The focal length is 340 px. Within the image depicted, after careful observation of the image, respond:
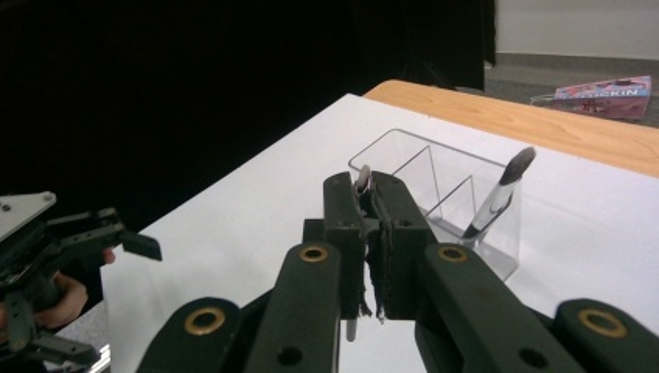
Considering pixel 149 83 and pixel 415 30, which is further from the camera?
pixel 415 30

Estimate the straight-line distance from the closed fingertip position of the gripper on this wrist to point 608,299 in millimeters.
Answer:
243

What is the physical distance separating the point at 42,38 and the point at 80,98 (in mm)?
168

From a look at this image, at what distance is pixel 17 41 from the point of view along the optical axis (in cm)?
87.6

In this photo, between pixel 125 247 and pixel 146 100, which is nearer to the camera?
pixel 125 247

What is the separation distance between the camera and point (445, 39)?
4.591 feet

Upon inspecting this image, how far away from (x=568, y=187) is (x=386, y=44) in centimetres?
131.8

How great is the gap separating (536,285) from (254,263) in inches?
11.10

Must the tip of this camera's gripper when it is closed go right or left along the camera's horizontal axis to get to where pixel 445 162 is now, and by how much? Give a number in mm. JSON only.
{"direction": "right", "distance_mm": 90}

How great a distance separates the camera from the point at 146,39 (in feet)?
3.331

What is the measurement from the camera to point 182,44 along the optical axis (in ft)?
3.508

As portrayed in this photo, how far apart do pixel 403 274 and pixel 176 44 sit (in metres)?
1.196

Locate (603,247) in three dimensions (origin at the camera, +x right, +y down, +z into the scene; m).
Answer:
(0.222, 0.049, 0.269)

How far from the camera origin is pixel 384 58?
1507 mm

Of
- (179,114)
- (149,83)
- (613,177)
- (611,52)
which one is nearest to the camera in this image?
(613,177)

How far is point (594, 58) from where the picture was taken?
56.12 inches

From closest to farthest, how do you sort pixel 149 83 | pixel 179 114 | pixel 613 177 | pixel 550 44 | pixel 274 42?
pixel 613 177 → pixel 149 83 → pixel 179 114 → pixel 274 42 → pixel 550 44

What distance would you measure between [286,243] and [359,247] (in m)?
0.326

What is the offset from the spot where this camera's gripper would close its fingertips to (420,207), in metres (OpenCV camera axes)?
(0.079, 0.011, 0.210)

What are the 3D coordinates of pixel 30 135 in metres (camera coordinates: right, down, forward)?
(-0.852, -0.146, 0.958)

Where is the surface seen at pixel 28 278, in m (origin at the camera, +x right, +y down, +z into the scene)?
(-0.237, 0.073, 0.266)

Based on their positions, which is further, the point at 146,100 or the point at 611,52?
the point at 611,52

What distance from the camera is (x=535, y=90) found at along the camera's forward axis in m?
1.516

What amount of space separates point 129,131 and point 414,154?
3.507ft

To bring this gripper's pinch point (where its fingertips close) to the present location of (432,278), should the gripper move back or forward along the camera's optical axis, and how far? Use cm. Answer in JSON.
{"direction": "back", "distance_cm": 4.5}

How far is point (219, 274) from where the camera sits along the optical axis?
0.398 metres

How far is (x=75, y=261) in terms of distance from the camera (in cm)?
30.0
